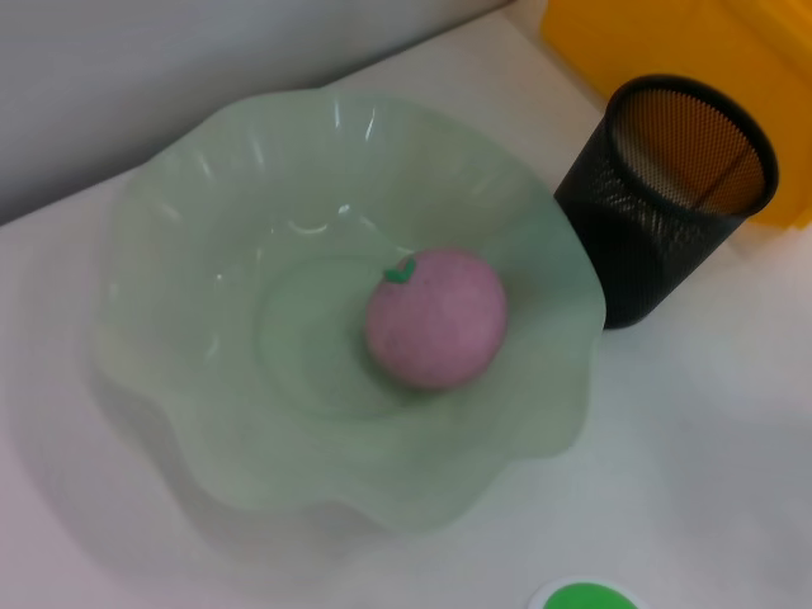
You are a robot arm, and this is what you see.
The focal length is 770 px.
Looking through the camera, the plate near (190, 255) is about 358 millimeters away.
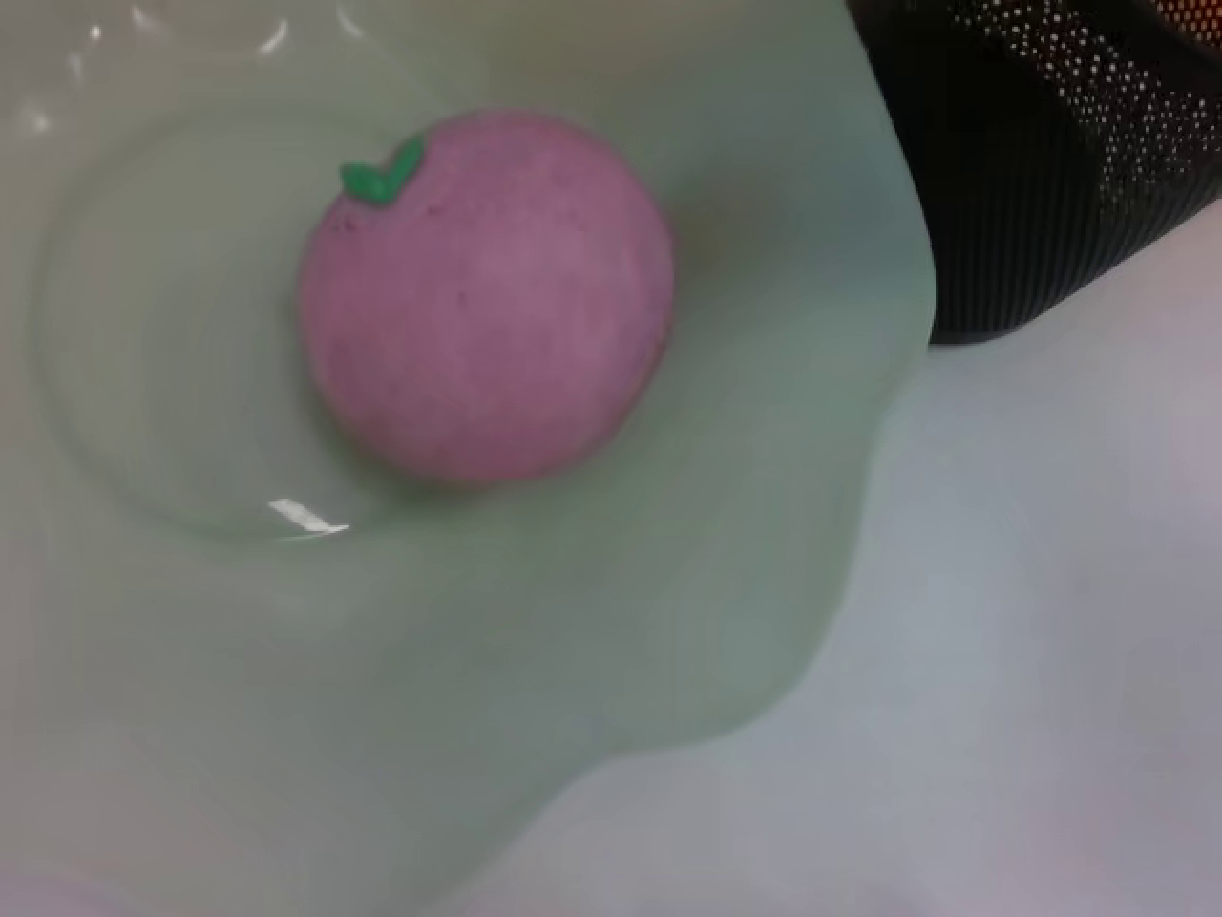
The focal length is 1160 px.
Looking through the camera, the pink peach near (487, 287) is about 182 millimeters away.
